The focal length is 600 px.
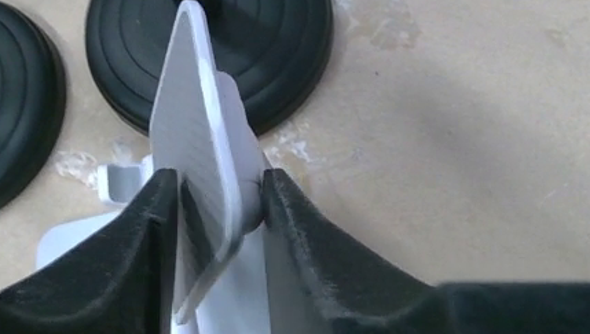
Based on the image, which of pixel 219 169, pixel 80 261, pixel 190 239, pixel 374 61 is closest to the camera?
pixel 80 261

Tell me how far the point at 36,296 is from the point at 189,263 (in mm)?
82

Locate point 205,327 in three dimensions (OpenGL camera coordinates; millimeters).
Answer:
(-36, -63, -237)

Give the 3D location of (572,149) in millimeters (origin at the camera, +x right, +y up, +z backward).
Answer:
(107, 7, -246)

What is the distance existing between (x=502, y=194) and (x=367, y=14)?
9.4 centimetres

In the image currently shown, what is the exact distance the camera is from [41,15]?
0.903 ft

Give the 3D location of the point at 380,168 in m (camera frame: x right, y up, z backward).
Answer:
(0.034, 0.000, -0.248)

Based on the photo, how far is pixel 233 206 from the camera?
4.98 inches

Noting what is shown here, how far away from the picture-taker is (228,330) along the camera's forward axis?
236 mm

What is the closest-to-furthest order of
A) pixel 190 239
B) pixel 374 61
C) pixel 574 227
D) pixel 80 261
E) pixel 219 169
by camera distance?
pixel 80 261 → pixel 219 169 → pixel 190 239 → pixel 574 227 → pixel 374 61

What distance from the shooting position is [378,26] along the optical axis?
263mm

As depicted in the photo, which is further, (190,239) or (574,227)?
(574,227)

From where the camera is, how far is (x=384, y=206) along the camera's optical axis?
0.24 meters

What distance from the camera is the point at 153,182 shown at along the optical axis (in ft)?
0.42

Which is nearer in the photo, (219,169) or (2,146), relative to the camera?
(219,169)

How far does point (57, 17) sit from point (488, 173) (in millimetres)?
207

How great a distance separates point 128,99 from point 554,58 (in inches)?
7.01

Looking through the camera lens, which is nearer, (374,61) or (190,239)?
(190,239)

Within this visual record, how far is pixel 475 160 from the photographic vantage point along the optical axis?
247 millimetres

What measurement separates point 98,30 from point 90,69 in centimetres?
1.8

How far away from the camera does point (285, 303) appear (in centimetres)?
9.5

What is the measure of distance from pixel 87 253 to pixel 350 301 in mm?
42

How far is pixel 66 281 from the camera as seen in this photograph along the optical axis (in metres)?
0.08
